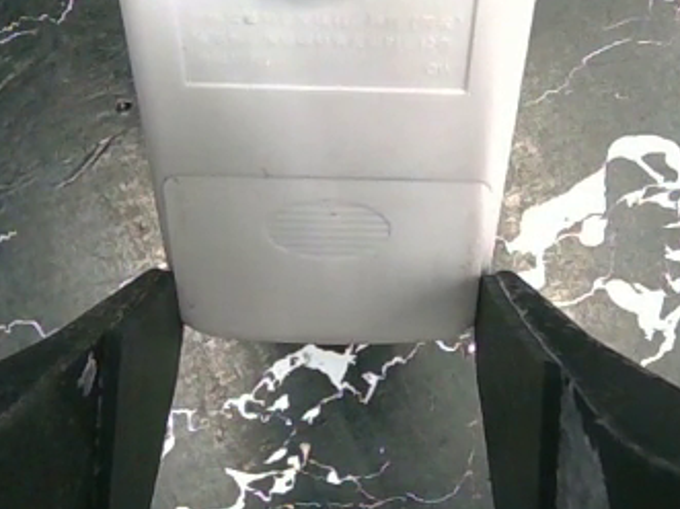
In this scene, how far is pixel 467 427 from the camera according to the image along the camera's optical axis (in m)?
0.242

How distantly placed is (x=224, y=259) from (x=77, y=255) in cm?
10.8

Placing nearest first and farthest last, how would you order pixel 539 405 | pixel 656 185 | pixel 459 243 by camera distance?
pixel 539 405
pixel 459 243
pixel 656 185

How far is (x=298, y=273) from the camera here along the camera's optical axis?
0.140m

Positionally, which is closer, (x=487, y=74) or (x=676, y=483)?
(x=676, y=483)

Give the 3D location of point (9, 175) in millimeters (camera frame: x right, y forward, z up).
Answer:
(-85, 231, 21)

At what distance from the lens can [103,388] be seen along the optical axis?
10.8 centimetres

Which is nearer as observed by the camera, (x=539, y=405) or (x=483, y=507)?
(x=539, y=405)

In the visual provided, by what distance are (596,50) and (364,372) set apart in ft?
0.342

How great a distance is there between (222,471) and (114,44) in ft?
0.379

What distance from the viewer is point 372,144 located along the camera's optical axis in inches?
4.84

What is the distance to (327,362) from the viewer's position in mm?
239

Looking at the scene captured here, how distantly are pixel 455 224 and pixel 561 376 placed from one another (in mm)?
42

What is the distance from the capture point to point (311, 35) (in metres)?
0.111

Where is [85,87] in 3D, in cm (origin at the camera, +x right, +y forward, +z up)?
(-6.5, 22.7, 4.3)

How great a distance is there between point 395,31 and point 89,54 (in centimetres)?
13.7

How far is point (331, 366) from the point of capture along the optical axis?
23.9 cm

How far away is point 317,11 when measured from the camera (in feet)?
0.357

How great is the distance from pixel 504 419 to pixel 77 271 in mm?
147

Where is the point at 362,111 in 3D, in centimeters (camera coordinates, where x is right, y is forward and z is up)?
(0.3, 11.9, 1.9)

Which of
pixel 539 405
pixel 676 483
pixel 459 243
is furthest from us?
pixel 459 243

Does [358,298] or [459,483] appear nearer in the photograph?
[358,298]

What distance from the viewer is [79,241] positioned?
0.766 ft
